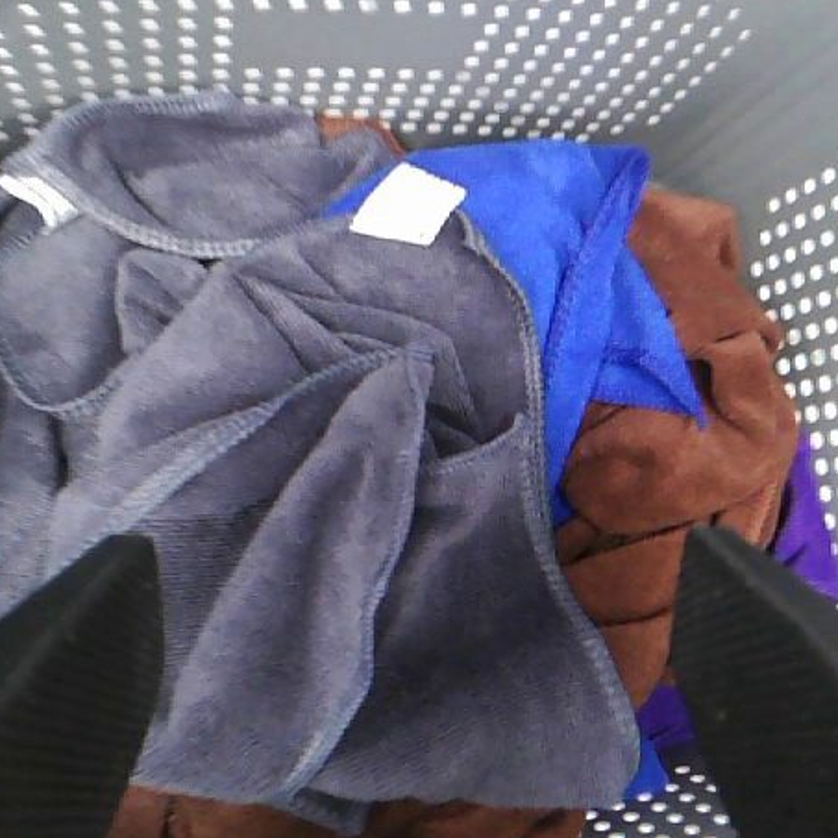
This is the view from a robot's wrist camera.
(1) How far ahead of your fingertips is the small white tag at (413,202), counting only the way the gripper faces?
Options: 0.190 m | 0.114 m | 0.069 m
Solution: 0.190 m
